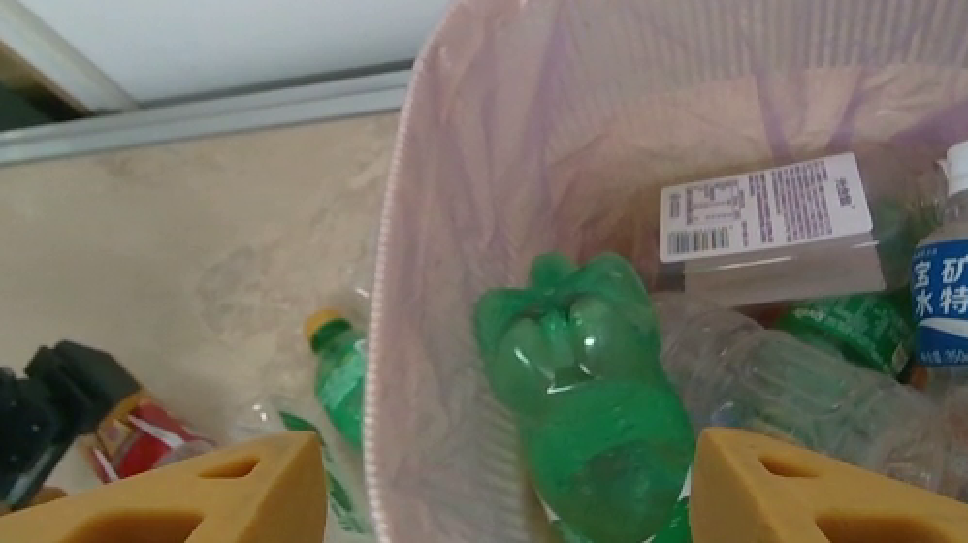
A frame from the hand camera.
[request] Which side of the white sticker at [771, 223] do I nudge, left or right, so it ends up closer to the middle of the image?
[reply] right
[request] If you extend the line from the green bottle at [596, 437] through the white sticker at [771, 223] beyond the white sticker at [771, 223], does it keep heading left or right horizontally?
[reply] right
